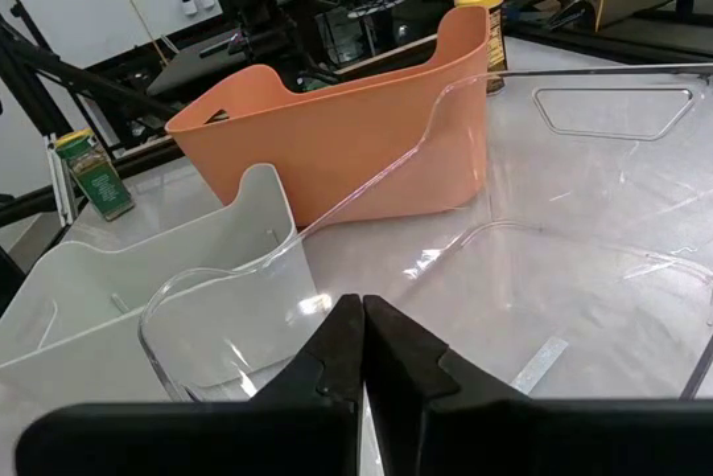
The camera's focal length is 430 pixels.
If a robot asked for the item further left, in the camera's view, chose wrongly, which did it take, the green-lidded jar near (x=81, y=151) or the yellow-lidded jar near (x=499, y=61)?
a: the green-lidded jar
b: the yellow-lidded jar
b
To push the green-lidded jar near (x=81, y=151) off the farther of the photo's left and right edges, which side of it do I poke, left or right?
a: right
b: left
b
